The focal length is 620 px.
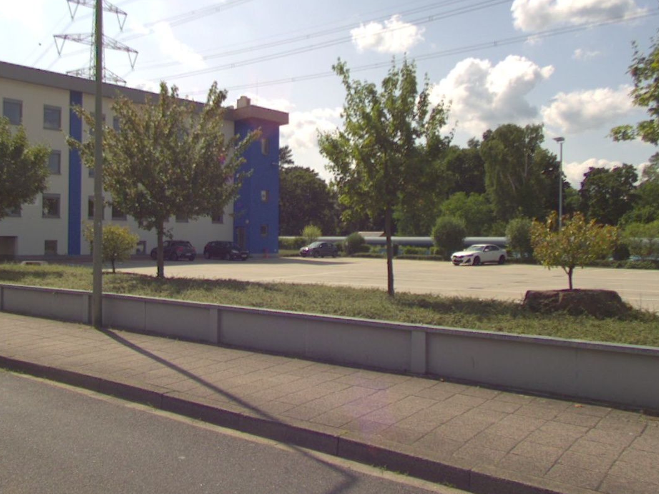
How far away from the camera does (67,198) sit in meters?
42.1

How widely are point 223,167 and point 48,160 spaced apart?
226 inches

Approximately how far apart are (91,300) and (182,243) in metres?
34.4

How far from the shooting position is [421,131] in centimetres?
1041

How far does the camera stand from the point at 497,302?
6872 millimetres

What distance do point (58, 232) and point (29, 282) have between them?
33485mm

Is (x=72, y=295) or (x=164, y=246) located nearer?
(x=72, y=295)

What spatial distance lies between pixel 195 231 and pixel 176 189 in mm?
39233

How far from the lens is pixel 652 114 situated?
7361 millimetres

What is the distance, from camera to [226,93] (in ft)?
49.0

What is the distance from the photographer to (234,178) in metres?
14.9

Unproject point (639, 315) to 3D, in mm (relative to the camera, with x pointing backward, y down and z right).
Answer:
(-6103, 594, 2768)

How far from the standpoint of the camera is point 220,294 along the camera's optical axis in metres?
8.31

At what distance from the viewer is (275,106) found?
5504 cm

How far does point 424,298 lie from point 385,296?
0.60 meters

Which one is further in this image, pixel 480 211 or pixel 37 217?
pixel 480 211

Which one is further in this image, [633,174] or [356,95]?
[633,174]

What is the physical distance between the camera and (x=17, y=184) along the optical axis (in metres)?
15.8

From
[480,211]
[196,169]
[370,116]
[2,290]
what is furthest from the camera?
[480,211]

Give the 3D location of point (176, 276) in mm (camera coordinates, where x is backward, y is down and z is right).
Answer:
(-9774, 459, -2456)

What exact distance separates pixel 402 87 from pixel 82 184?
125ft

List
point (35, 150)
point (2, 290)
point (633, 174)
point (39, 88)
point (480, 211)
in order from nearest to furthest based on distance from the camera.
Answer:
point (2, 290), point (35, 150), point (39, 88), point (480, 211), point (633, 174)

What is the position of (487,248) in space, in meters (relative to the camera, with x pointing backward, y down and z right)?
(-44.65, 0.07, 10.66)
